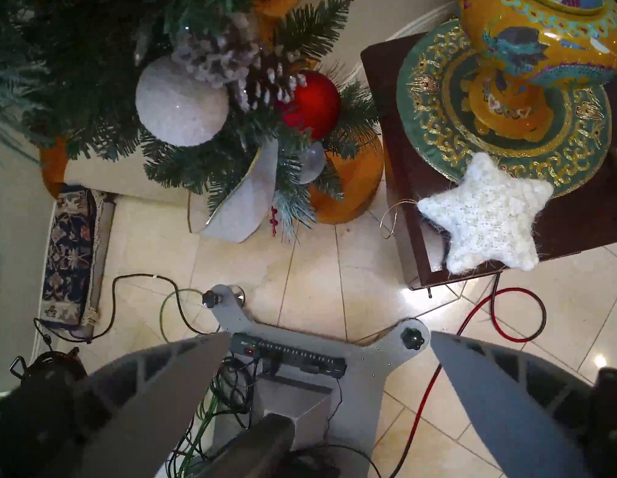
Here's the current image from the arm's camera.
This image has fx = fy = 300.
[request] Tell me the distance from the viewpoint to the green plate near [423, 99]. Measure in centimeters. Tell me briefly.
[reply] Approximately 32.9 centimeters.
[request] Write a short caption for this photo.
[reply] Robot gripper above a festive indoor scene
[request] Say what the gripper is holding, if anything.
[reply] The gripper doesn't appear to be holding anything; its jaws are open.
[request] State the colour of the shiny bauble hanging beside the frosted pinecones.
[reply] The shiny bauble is red.
